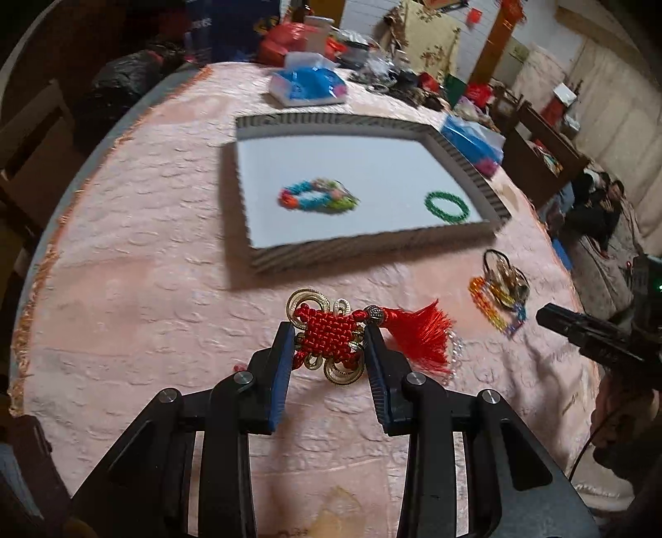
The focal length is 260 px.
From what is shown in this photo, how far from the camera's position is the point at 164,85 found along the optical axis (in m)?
0.430

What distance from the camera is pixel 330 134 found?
13.53 inches

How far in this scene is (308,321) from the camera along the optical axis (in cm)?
12.7

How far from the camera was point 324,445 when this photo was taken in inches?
5.87

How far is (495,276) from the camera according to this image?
0.850 feet

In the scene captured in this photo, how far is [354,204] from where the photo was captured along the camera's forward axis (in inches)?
10.43

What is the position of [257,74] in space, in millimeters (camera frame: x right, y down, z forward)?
(-172, -485, 475)

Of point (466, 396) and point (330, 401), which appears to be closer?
point (466, 396)

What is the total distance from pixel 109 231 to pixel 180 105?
32.1 cm

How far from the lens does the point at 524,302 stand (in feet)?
0.811

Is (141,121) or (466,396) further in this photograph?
(141,121)

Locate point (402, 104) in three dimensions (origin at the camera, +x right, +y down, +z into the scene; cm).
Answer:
(18.6, -41.1, 51.3)

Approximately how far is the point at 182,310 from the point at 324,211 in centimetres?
16.7

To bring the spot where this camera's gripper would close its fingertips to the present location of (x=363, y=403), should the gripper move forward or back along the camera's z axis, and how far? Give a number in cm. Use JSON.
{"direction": "forward", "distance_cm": 4.0}

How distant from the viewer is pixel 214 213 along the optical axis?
0.235 meters

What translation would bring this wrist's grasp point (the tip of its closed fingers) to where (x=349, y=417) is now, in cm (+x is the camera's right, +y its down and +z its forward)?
(1.6, 7.2, 3.2)

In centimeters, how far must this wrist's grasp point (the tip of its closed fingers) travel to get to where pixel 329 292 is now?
8.4

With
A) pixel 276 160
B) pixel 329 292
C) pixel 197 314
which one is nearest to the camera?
pixel 197 314

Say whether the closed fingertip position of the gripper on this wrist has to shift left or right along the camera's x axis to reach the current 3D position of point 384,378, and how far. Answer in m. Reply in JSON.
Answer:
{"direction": "right", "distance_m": 0.019}

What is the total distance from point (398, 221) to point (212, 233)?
0.194m

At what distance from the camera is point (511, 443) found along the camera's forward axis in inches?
1.81

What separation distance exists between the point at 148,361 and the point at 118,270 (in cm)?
9.7

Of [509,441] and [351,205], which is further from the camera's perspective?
[351,205]

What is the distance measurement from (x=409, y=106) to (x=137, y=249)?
64.0cm

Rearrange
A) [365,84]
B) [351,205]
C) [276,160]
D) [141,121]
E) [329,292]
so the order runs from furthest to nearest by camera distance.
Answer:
[365,84] > [141,121] > [276,160] > [351,205] > [329,292]

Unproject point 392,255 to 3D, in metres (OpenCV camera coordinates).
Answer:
(0.063, -0.015, 0.245)

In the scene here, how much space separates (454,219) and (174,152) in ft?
1.266
